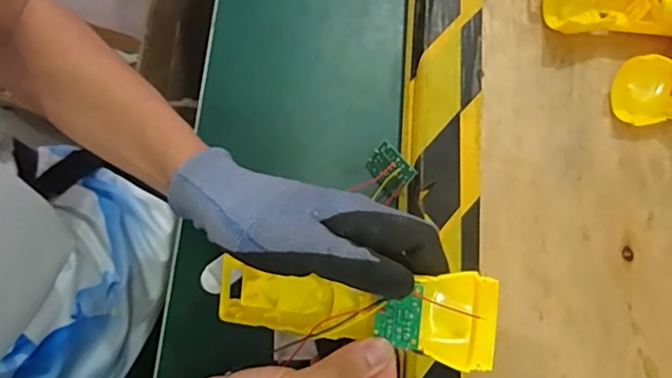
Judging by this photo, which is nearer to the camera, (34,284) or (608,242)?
(34,284)

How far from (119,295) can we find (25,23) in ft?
0.72

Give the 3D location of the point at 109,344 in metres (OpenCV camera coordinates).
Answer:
(-0.184, 0.126, 0.443)

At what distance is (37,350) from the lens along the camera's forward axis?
0.40 m

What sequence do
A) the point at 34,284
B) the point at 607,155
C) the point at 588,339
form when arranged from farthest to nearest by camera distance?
the point at 607,155 → the point at 588,339 → the point at 34,284

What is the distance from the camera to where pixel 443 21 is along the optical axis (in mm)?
438

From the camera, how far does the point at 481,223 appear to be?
39.6 centimetres

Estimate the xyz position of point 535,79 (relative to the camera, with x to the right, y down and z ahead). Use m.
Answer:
(0.158, -0.087, 0.434)

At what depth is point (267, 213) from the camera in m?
0.28

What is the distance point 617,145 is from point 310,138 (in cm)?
23.8

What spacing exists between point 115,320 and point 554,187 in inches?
14.35

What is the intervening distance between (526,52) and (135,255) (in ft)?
1.21

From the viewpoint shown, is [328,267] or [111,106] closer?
[328,267]

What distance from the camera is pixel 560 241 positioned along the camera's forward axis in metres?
0.40

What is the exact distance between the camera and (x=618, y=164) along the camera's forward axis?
41.8 centimetres

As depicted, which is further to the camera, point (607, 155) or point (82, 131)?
point (607, 155)

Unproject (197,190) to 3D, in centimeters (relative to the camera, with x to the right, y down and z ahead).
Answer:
(-7.6, 0.1, 30.1)

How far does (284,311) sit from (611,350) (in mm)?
229

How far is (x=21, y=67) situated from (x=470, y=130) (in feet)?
1.06

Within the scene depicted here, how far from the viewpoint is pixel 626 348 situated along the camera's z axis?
0.38m

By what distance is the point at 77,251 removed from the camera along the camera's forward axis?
43.7 centimetres

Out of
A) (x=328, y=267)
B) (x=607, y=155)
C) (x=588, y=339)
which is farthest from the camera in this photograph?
(x=607, y=155)

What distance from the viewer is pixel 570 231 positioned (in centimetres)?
39.9
